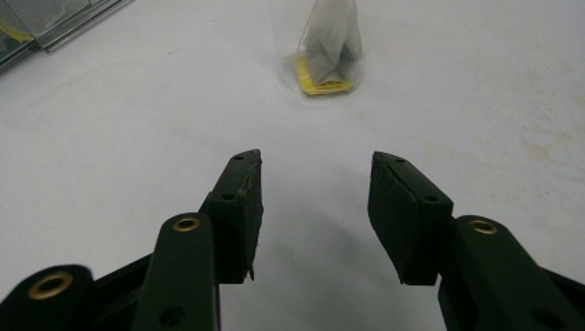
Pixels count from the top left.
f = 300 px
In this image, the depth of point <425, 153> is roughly 5.5 in.
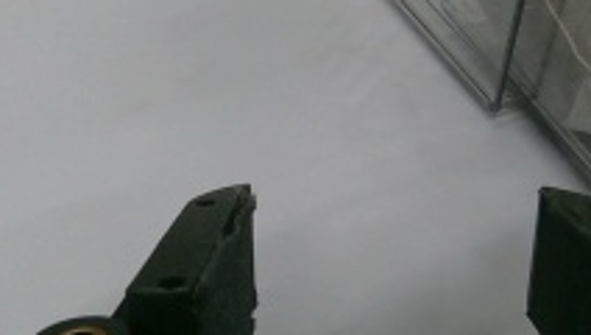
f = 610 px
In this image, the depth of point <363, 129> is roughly 6.1 in.
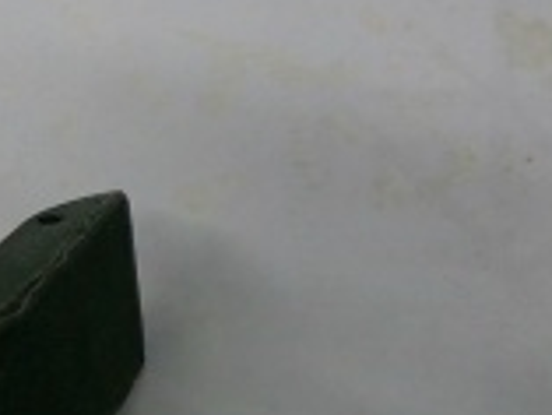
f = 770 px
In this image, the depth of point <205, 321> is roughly 4.2 in.
